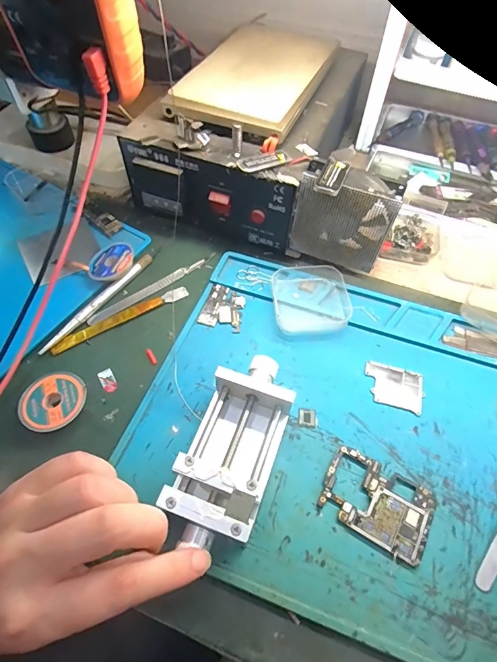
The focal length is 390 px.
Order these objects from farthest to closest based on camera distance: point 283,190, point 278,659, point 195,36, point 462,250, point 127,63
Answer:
point 195,36 → point 462,250 → point 283,190 → point 127,63 → point 278,659

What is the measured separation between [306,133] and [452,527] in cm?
32.3

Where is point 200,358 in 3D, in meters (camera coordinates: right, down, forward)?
(-0.039, 0.022, 0.312)

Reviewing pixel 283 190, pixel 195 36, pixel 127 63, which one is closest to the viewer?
pixel 127 63

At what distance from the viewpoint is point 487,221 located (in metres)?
0.404

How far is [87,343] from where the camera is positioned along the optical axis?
1.051 feet

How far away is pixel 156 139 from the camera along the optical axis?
325 mm

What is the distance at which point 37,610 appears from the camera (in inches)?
6.64

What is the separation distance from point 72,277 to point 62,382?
4.45 inches

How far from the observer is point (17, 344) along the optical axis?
0.281 meters

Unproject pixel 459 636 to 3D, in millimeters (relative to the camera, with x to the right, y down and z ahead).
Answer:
(118, 170, 216)

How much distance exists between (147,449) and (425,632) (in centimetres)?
19.8

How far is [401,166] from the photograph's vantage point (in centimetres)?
45.8

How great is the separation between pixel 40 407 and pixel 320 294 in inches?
9.43

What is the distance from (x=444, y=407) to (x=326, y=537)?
0.432 feet

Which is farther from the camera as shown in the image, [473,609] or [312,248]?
[312,248]

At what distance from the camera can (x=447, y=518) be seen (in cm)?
24.9

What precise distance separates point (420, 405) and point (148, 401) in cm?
20.5

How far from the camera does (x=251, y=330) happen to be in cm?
32.7

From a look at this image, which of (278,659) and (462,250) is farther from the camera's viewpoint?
(462,250)

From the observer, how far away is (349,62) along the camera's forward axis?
1.358 ft

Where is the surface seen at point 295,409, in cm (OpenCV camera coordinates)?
(3.5, 5.8, 28.9)

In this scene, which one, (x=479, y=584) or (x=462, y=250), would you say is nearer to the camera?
(x=479, y=584)
